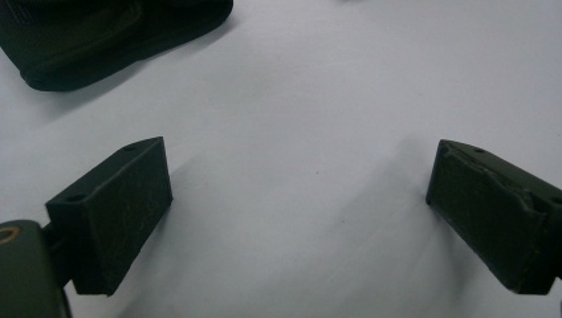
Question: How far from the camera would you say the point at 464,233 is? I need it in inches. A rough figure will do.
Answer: around 3 in

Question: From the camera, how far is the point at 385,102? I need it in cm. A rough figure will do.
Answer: around 12 cm

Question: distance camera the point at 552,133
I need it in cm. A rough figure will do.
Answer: around 12 cm

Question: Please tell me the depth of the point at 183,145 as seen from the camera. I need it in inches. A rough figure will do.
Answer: around 4 in

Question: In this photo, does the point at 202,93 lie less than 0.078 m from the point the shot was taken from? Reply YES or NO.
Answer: NO

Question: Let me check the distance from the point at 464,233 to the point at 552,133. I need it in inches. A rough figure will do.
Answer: around 3 in

